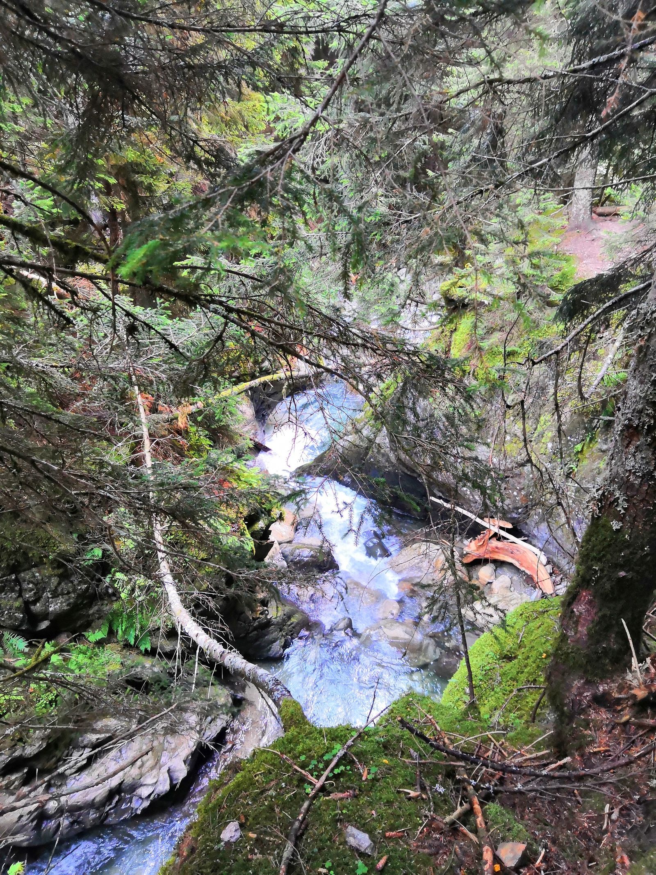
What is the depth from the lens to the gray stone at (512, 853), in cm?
223.4
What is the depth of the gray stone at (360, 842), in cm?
235.9
